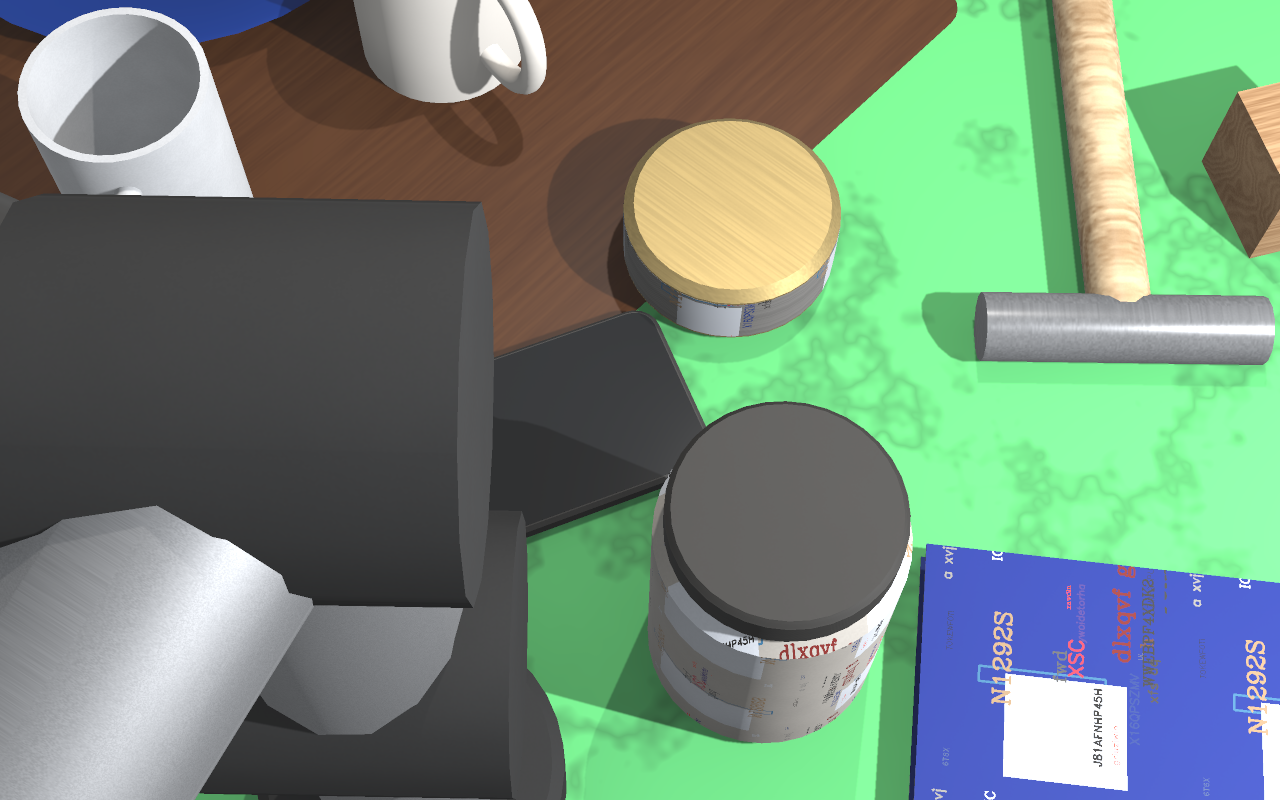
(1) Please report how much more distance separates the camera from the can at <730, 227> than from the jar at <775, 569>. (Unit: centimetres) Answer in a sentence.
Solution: From the camera, the can at <730, 227> is more distant than the jar at <775, 569> by 15.3 centimeters.
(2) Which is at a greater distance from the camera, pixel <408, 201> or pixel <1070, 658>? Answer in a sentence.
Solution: Of pixel <408, 201> and pixel <1070, 658>, the more distant from the viewpoint is pixel <1070, 658>.
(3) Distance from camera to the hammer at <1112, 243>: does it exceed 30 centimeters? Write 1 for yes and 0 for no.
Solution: 1
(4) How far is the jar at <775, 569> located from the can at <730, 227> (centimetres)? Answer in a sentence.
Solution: Measured in 3D, the distance from the jar at <775, 569> to the can at <730, 227> is 19.3 centimeters.
